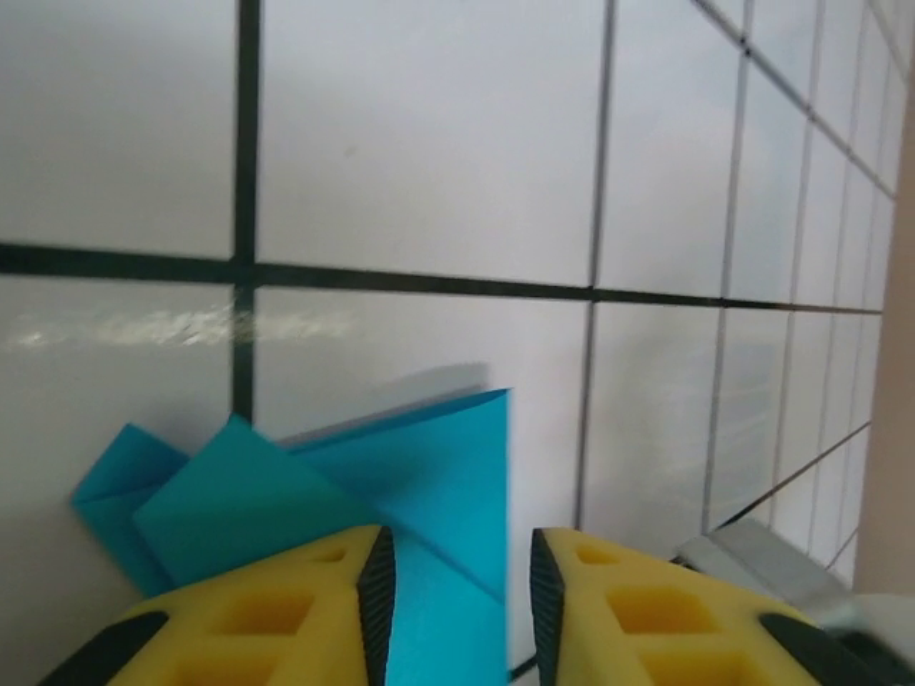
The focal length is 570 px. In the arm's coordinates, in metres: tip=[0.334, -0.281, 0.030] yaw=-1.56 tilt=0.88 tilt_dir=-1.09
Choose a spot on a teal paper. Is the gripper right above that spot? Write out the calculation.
Teal paper: pixel (137, 463)
Where the gripper would land: (387, 519)
Error right in the picture ~ -0.041 m
Error up in the picture ~ 0.019 m
Picture right, in the arm's axes = (cos(yaw), sin(yaw)) = (cos(-1.56), sin(-1.56)) = (0.011, -1.000)
Picture up, in the arm's axes = (-sin(yaw), cos(yaw)) = (1.000, 0.011)
Move = error right * picture right + error up * picture up = -0.041 * (0.011, -1.000) + 0.019 * (1.000, 0.011) = (0.019, 0.041) m
New position = tip + move = (0.334, -0.281) + (0.019, 0.041) = (0.353, -0.240) m
Distance to move = sqrt(0.019**2 + 0.041**2) = 0.045 m
Lined up (within 0.02 m)? 0.045 >= 0.02, so no
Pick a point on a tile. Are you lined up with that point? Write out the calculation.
Tile: pixel (421, 150)
Where the gripper would land: (387, 519)
Error right in the picture ~ 0.011 m
Error up in the picture ~ 0.070 m
Picture right, in the arm's axes = (cos(yaw), sin(yaw)) = (cos(-1.56), sin(-1.56)) = (0.011, -1.000)
Picture up, in the arm's axes = (-sin(yaw), cos(yaw)) = (1.000, 0.011)
Move = error right * picture right + error up * picture up = 0.011 * (0.011, -1.000) + 0.070 * (1.000, 0.011) = (0.070, -0.010) m
New position = tip + move = (0.334, -0.281) + (0.070, -0.010) = (0.404, -0.291) m
Distance to move = sqrt(0.070**2 + (-0.010)**2) = 0.071 m
Lined up (within 0.02 m)? 0.071 >= 0.02, so no
